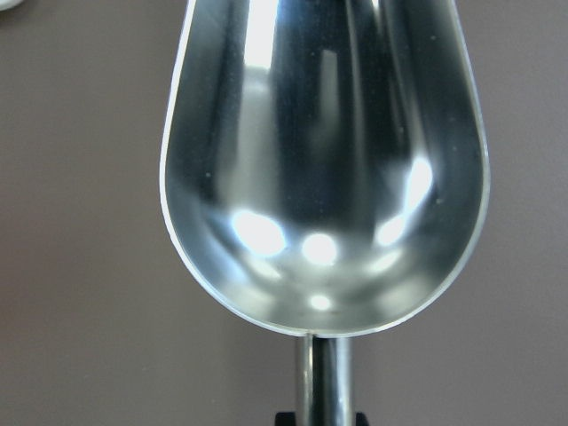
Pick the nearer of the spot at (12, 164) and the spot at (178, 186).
the spot at (178, 186)

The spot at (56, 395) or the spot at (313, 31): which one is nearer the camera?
the spot at (313, 31)

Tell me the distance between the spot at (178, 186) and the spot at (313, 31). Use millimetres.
74 mm

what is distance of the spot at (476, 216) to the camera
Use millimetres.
146 mm

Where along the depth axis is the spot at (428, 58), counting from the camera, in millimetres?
152 mm

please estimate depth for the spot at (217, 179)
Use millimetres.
146 mm

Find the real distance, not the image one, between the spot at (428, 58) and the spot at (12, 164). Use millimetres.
293 mm

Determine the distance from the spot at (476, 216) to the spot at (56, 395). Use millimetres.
307 mm

